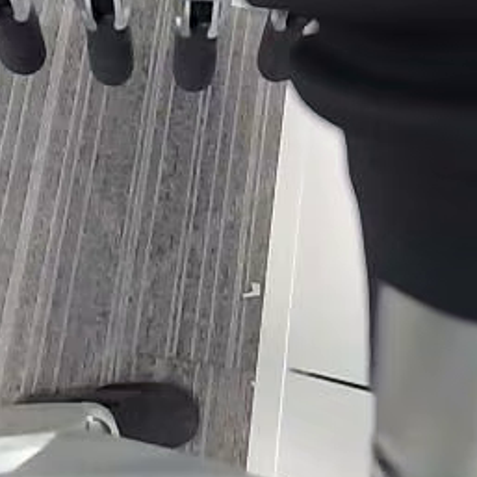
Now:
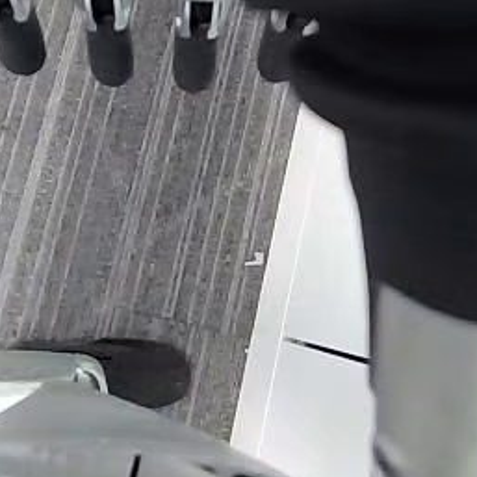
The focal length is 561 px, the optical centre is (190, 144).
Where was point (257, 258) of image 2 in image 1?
[254, 289]
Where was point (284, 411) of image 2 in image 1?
[293, 442]
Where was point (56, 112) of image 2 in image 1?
[43, 164]
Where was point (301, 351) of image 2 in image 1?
[305, 381]
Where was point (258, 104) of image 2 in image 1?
[240, 138]
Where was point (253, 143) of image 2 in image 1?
[239, 176]
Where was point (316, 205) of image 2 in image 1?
[304, 231]
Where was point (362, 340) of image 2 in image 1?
[363, 367]
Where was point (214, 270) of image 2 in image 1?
[212, 304]
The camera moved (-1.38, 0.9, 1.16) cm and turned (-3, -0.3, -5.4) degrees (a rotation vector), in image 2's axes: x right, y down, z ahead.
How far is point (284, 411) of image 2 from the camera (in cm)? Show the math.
In image 1: (293, 442)
Lens distortion: small
Without the rotation = (293, 442) rotated by (3, 0.3, 5.4) degrees = (267, 414)
Parallax in x = 267 - 284 = -17 px
Pixels from centre = 267 - 190 = 77 px
Depth = (focal length * move right - pixels from centre * move ahead) / parallax = (561 * (-1.38) - 77 * 1.16) / (-17) = (-774.18 - 89.32) / (-17) = -863.5 / (-17) = 50.8 cm
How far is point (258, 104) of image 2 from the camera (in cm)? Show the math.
In image 1: (240, 138)
Lens distortion: small
Without the rotation = (240, 138) rotated by (3, 0.3, 5.4) degrees = (245, 113)
Parallax in x = 245 - 258 = -13 px
Pixels from centre = 245 - 190 = 55 px
Depth = (focal length * move right - pixels from centre * move ahead) / parallax = (561 * (-1.38) - 55 * 1.16) / (-13) = (-774.18 - 63.8) / (-13) = -837.98 / (-13) = 64.5 cm
